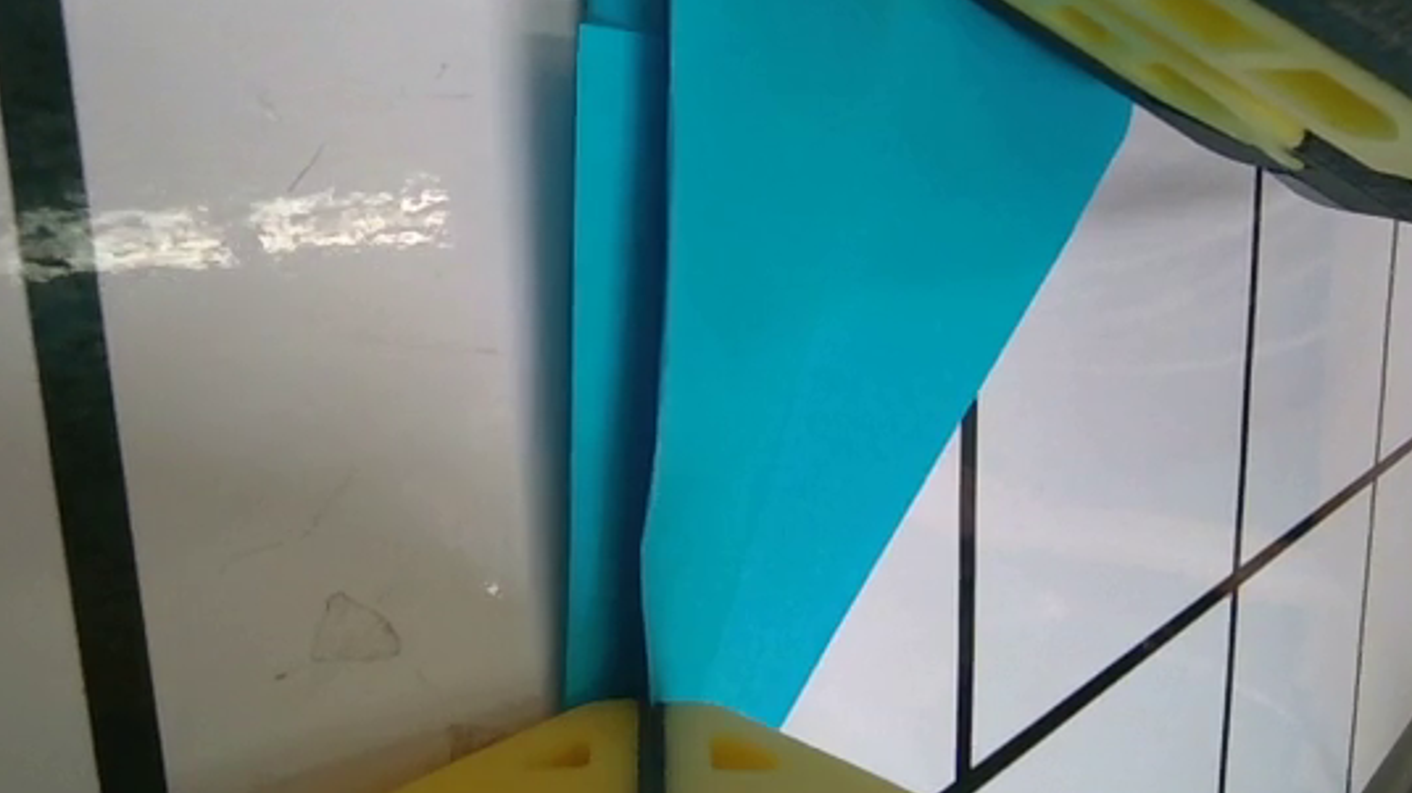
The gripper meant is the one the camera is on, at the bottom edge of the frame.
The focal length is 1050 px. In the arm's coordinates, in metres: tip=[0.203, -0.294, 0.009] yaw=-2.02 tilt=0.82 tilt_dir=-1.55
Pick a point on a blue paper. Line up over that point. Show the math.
Blue paper: pixel (889, 164)
Going straight down, the gripper lands at: (626, 742)
Offset right in the image ~ 0.034 m
Offset up in the image ~ 0.053 m
Image right, in the arm's axes = (cos(yaw), sin(yaw)) = (cos(-2.02), sin(-2.02)) = (-0.434, -0.901)
Image up, in the arm's axes = (-sin(yaw), cos(yaw)) = (0.901, -0.434)
Move = offset right * image right + offset up * image up = 0.034 * (-0.434, -0.901) + 0.053 * (0.901, -0.434) = (0.033, -0.054) m
Goal = tip + move = (0.203, -0.294) + (0.033, -0.054) = (0.236, -0.348) m
Distance to move = sqrt(0.033**2 + (-0.054)**2) = 0.063 m
Lined up before moving (within 0.02 m)? 0.063 >= 0.02, so no
